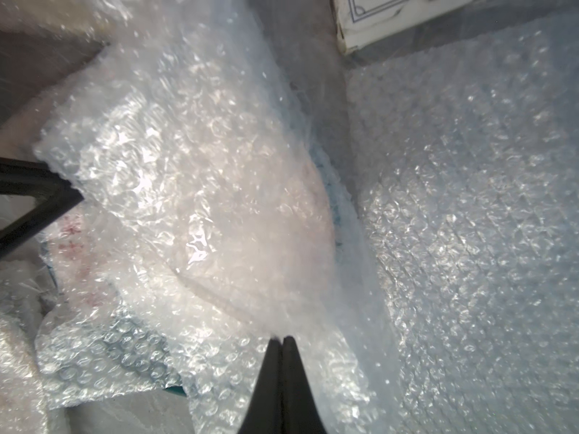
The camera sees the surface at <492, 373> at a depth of 17.5 centimeters.
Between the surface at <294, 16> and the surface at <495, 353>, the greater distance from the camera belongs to the surface at <495, 353>.
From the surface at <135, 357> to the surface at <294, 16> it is 23.2 centimeters.
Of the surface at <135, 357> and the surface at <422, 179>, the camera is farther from the surface at <135, 357>.
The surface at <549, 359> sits 16.9 centimeters from the camera.
